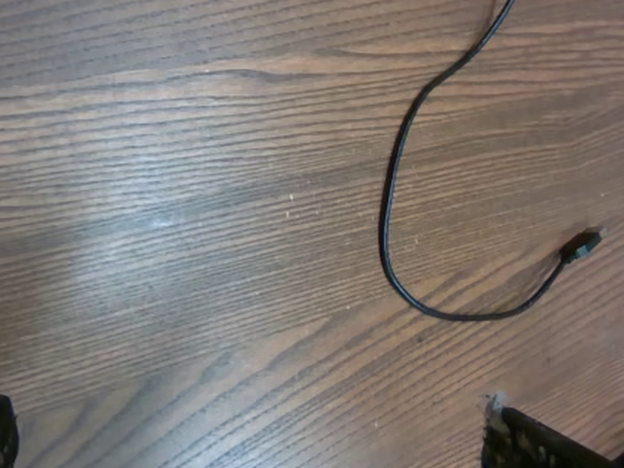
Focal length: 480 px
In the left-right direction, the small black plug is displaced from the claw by 26 centimeters right.
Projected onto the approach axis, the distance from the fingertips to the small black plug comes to 27 centimeters.
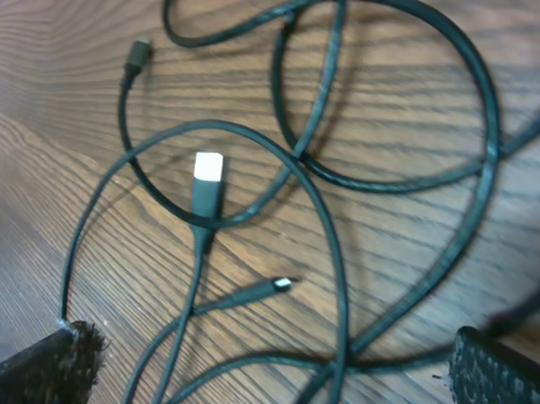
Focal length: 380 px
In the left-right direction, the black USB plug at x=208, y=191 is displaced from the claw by 4 centimeters left.
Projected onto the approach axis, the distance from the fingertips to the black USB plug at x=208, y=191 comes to 10 centimeters.
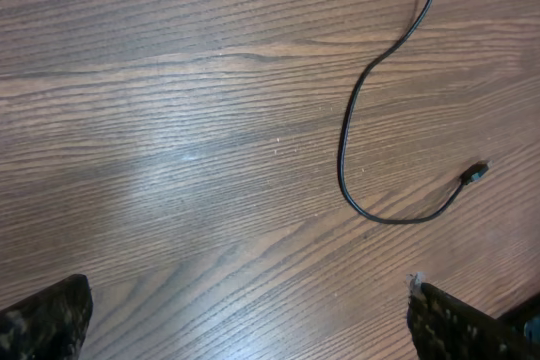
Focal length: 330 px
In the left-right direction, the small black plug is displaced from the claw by 26 centimeters right.
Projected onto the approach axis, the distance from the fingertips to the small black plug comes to 27 centimeters.
